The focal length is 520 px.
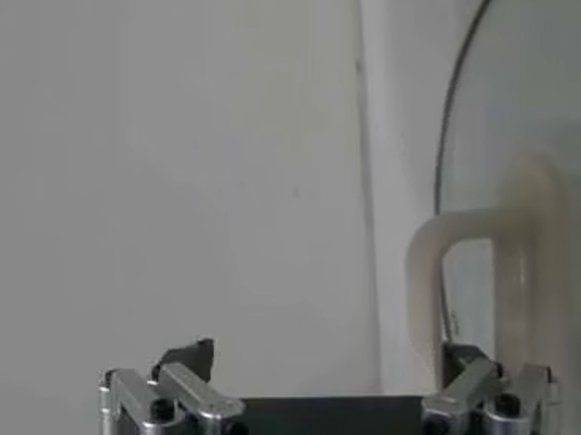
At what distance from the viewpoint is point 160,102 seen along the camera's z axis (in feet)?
1.542

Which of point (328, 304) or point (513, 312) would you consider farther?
point (328, 304)

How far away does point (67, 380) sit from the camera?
0.519 metres

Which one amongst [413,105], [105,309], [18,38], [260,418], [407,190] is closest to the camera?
[260,418]

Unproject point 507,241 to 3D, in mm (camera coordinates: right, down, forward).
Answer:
(105, 12, 253)

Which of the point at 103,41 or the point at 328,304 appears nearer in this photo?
the point at 103,41

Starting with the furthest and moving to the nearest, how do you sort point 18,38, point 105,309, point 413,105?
point 105,309 → point 18,38 → point 413,105

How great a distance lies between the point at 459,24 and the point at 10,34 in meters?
0.369

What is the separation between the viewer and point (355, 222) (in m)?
0.517

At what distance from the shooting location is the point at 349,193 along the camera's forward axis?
20.09 inches

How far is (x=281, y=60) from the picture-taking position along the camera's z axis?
475 millimetres

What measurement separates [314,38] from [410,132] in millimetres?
155

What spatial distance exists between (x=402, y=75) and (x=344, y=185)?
0.150 m

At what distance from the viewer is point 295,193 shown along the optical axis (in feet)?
1.655

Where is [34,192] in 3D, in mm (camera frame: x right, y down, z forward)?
(-234, -23, 474)

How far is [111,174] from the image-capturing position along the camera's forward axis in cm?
47.9

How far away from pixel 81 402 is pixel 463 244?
423 mm

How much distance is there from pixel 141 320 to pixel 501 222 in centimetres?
37.4

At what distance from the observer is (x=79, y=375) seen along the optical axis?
0.520 meters

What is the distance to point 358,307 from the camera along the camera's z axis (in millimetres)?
540

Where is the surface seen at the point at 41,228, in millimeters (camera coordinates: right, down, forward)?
(-231, 10, 482)

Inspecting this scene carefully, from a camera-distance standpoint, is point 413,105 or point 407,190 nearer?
point 413,105

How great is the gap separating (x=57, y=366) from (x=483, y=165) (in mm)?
448
